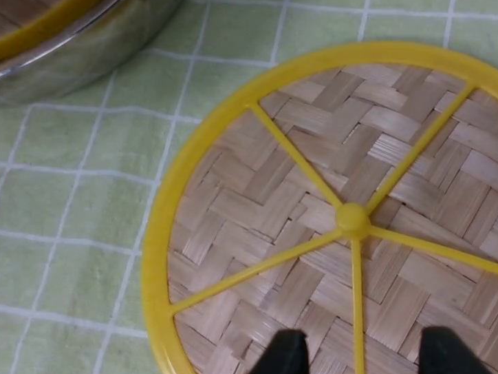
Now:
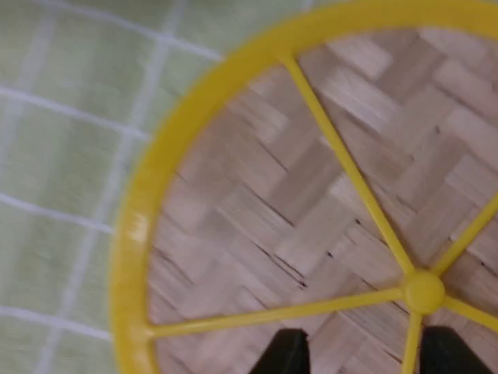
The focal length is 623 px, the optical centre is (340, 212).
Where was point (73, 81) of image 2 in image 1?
[115, 156]
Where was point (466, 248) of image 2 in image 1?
[387, 194]
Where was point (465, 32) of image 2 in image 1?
[375, 63]
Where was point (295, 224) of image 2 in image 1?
[263, 204]
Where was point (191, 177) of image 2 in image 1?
[192, 193]
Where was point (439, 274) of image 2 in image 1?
[367, 212]
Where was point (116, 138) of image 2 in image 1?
[147, 189]
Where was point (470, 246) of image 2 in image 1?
[391, 192]
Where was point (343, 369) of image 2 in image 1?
[310, 301]
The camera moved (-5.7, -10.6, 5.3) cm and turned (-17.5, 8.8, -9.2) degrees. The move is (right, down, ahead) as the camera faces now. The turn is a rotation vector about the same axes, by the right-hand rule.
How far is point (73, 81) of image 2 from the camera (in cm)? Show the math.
In image 1: (115, 156)
Lens distortion: small
Corrected for the turn = (115, 156) rotated by (17.5, -8.8, 9.2) degrees = (3, -112)
Shift in y = -112 − 81 = -193 px
Pixels from centre = -112 − 212 = -324 px
Depth = (focal length × move down − pixels from centre × move ahead) / shift = (623 × (-10.6) − (-324) × 5.3) / (-193) = (-6603.8 − (-1717.2)) / (-193) = -4886.6 / (-193) = 25.3 cm
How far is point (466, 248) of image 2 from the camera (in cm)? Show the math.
In image 1: (387, 194)
Lens distortion: small
Corrected for the turn = (387, 194) rotated by (17.5, -8.8, 9.2) degrees = (309, -3)
Shift in y = -3 − 248 = -251 px
Pixels from centre = -3 − 212 = -215 px
Depth = (focal length × move down − pixels from centre × move ahead) / shift = (623 × (-10.6) − (-215) × 5.3) / (-251) = (-6603.8 − (-1139.5)) / (-251) = -5464.3 / (-251) = 21.8 cm
